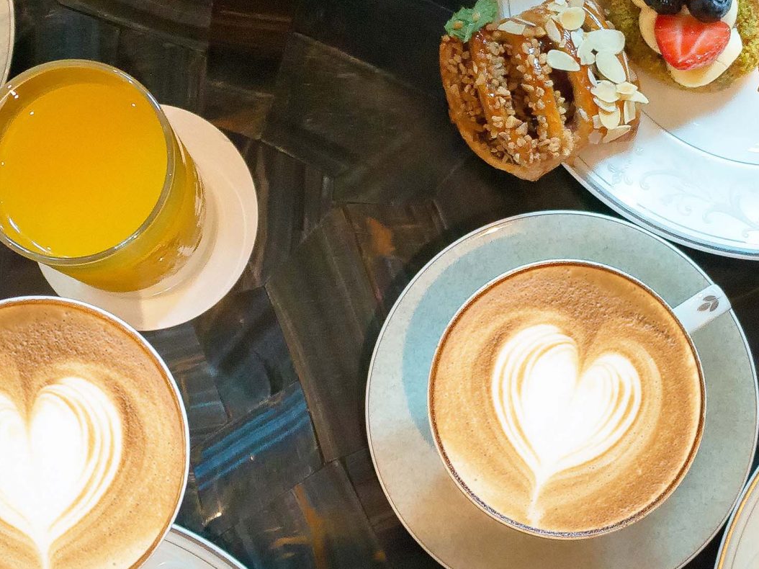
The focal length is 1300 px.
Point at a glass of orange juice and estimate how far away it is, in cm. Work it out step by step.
Location: (88, 176)
Opposite edges: (1, 96), (183, 267)
Size in pixels = √((183 - 1)² + (267 - 96)²) = 250 px
Physical size ≈ 9.1 cm
Depth = focal length · physical size / size in pixels = 1300 · 9.1 / 250 = 47.3 cm
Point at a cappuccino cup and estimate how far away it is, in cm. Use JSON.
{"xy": [34, 453], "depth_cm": 42.6}
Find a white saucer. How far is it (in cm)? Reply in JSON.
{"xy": [502, 541], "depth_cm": 49.9}
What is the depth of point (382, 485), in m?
0.504
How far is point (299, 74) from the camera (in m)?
0.530
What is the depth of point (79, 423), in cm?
42.9
